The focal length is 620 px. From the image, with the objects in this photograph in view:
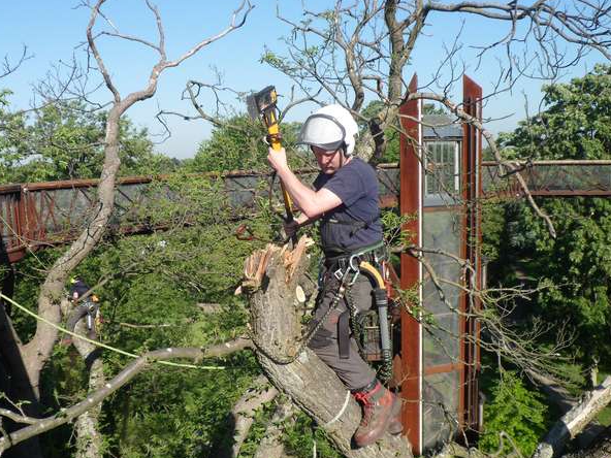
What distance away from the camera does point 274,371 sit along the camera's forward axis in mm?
3716

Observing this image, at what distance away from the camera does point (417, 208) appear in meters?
12.3

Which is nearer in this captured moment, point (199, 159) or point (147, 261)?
point (147, 261)

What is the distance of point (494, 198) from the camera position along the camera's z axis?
8884 mm

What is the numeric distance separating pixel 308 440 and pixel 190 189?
15.0ft

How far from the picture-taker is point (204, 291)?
9557 mm

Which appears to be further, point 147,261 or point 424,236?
point 424,236

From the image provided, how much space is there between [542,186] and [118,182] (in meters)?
14.2

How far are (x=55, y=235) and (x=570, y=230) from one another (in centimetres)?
1736

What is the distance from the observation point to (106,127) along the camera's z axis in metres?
7.60

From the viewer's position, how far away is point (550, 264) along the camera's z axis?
22.5 meters

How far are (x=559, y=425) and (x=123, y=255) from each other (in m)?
7.52

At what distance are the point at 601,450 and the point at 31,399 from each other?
19.1 feet

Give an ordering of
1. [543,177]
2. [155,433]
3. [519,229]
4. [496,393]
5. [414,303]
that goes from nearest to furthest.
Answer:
[414,303] < [155,433] < [496,393] < [543,177] < [519,229]

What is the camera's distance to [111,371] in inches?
393

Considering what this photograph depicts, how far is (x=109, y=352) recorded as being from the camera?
10311mm

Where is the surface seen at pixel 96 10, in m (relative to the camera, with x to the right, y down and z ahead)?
(-2.51, -2.62, 7.47)

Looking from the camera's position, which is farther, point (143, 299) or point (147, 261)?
point (143, 299)

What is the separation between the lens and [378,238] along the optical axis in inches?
151

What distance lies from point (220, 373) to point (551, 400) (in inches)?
584

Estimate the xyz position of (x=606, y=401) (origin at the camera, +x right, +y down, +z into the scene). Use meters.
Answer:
(2.65, 1.52, 5.57)

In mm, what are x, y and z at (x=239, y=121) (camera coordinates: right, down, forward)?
(-826, -1355, 7856)

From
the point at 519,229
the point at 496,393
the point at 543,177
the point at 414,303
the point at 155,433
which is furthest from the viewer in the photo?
the point at 519,229
